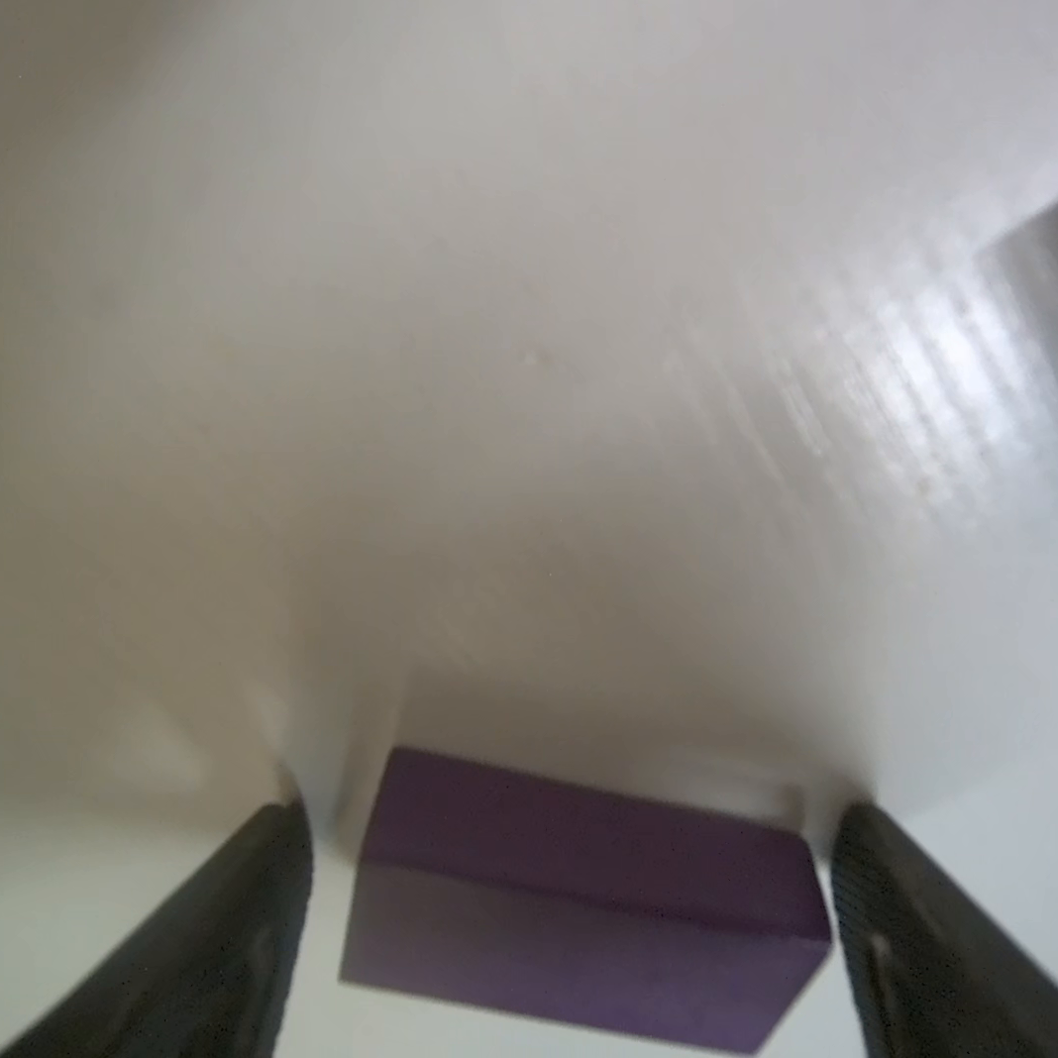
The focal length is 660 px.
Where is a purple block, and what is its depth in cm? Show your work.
Location: (545, 899)
Opposite edges: (361, 861), (826, 954)
Size in the image = √((826 - 361)² + (954 - 861)²) = 474 px
Actual size ≈ 5.8 cm
Distance = focal length × actual size / size in the image = 660 × 5.8 / 474 = 8.1 cm
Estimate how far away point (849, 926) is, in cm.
9.0
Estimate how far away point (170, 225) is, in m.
0.06
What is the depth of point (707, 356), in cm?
6.3
